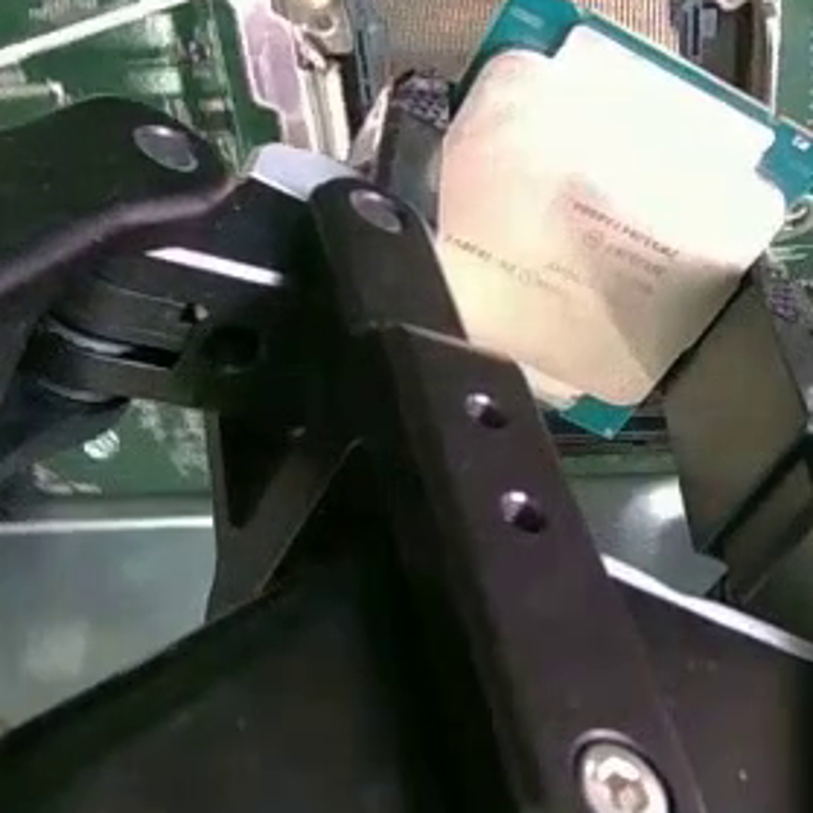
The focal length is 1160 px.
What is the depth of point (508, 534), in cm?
8.0
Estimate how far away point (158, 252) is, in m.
0.103
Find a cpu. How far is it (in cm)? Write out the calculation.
Pixel: (616, 220)
Edge pixels: (446, 126), (733, 287)
Apparent size = sqrt((733 - 446)**2 + (287 - 126)**2) = 329 px
True size ~ 4.4 cm
Distance from the camera = focal length * true size / apparent size = 1160 * 4.4 / 329 = 15.5 cm
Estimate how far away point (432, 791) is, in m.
0.068
